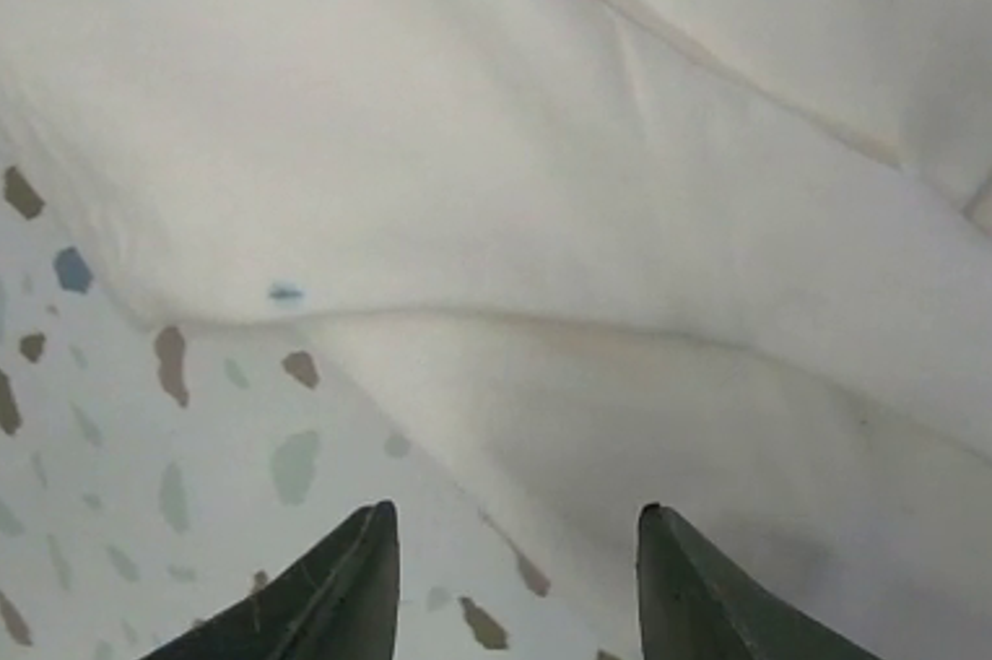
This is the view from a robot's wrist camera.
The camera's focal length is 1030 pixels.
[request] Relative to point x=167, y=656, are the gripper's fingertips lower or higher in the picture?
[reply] higher
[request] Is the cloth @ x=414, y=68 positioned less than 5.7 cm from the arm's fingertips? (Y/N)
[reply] N
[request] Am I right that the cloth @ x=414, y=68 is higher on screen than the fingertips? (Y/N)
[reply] Y
